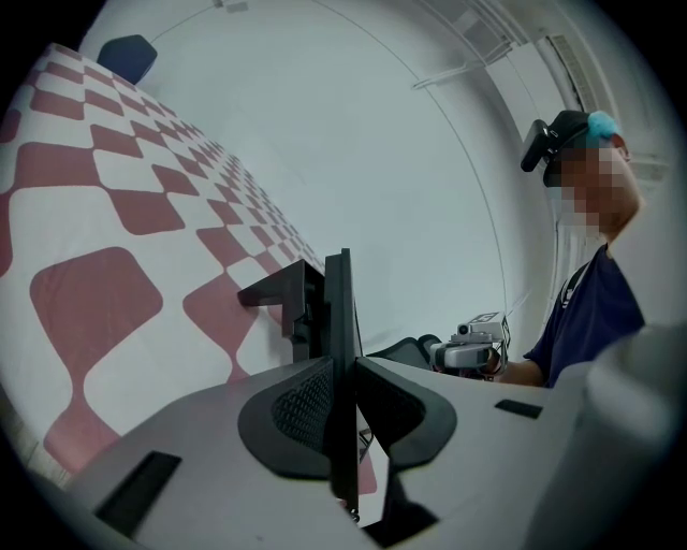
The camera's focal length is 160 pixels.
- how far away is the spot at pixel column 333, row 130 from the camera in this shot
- roughly 29.5 inches
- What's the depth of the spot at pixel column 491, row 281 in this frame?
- roughly 49.5 inches
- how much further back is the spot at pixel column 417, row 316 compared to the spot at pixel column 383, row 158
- roughly 15.4 inches
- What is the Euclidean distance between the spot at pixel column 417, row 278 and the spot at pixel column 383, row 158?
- roughly 32.9 inches
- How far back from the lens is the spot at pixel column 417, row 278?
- roughly 44.0 inches
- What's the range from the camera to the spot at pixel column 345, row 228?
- roughly 37.1 inches
